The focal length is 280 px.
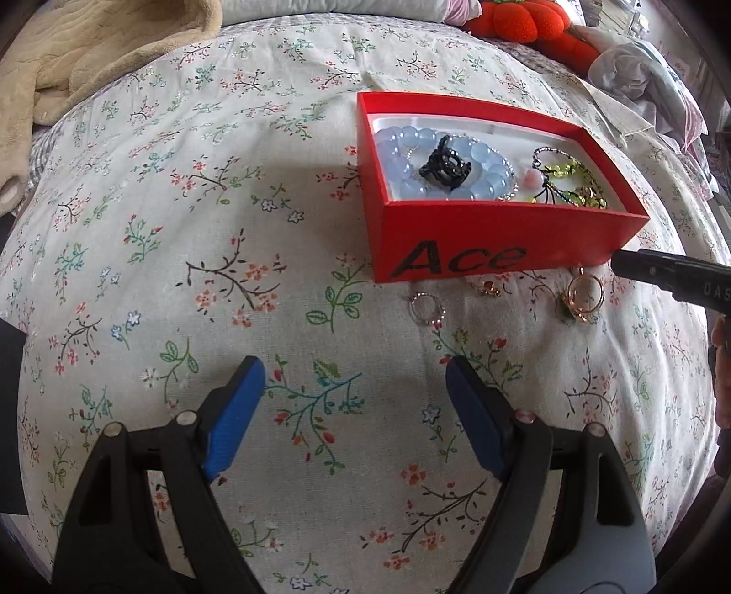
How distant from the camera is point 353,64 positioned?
27.1cm

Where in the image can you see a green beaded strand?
(571, 183)

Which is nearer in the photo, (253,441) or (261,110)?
(253,441)

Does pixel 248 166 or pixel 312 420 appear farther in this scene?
pixel 248 166

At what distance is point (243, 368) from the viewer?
98 mm

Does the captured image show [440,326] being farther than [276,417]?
Yes

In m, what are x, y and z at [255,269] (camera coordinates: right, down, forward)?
(-0.050, -0.010, 0.139)

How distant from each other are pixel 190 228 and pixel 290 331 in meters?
0.09

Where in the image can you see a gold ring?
(583,297)

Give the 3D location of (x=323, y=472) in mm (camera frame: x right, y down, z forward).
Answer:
(-13, 78, 100)

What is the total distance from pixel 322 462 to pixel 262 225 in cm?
12.4

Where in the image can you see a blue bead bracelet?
[402,178]

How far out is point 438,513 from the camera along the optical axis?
0.09 meters

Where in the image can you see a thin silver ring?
(427, 309)

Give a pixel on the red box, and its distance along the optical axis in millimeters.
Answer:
(480, 238), 111 millimeters

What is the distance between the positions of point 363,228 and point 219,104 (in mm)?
252

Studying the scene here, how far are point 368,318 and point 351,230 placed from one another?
0.05 m

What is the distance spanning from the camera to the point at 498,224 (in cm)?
10.3

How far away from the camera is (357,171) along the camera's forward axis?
6.81 inches

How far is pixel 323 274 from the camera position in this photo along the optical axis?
141mm

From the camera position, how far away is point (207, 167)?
0.572 feet

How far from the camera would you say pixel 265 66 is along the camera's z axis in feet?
0.85
